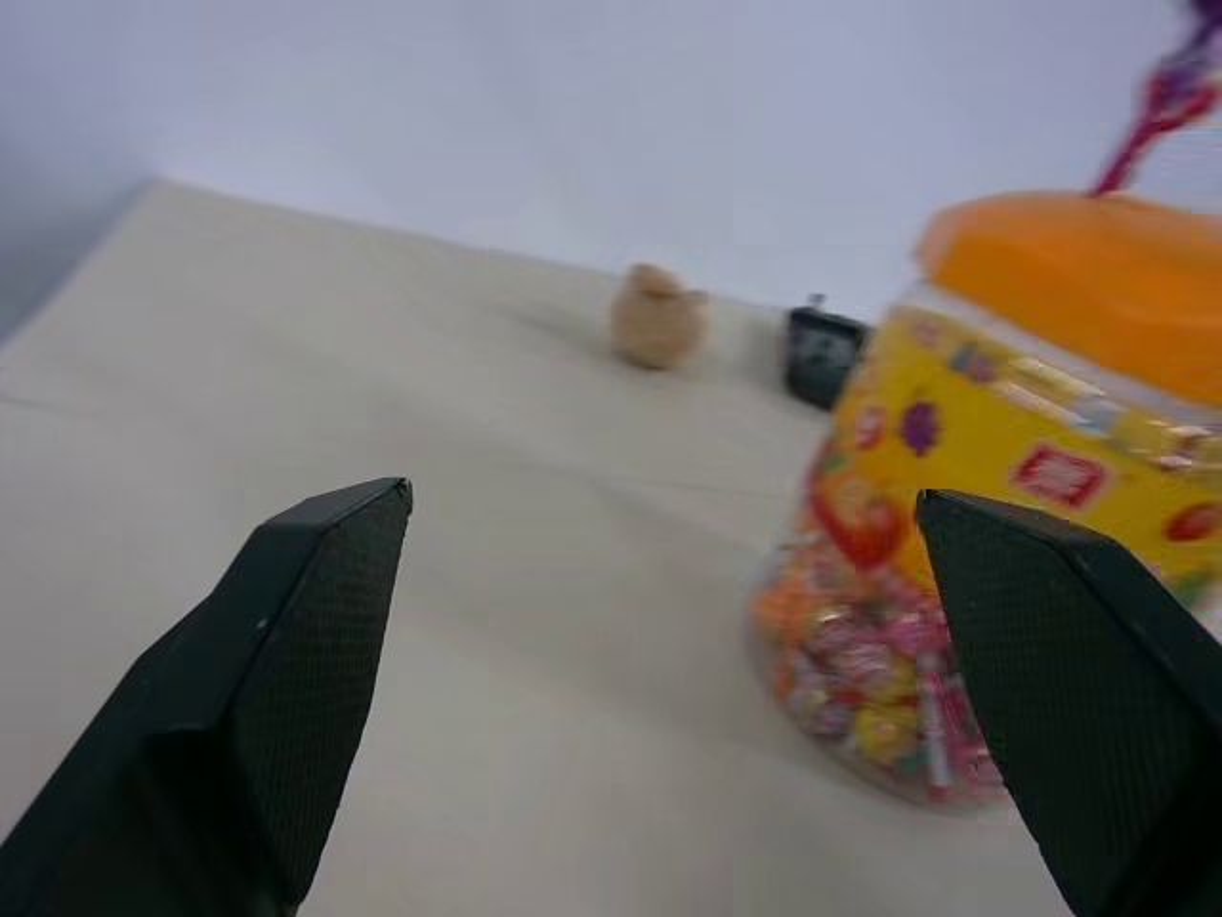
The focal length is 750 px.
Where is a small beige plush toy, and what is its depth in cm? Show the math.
Location: (659, 323)
Endpoints: (615, 300), (700, 343)
Size in pixels = √((700 - 615)² + (343 - 300)²) = 95 px
True size ≈ 6.8 cm
Distance = focal length × true size / size in pixels = 750 × 6.8 / 95 = 53.7 cm
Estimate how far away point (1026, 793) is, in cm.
7.7
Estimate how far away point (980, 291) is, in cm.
21.5
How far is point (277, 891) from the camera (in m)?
0.067
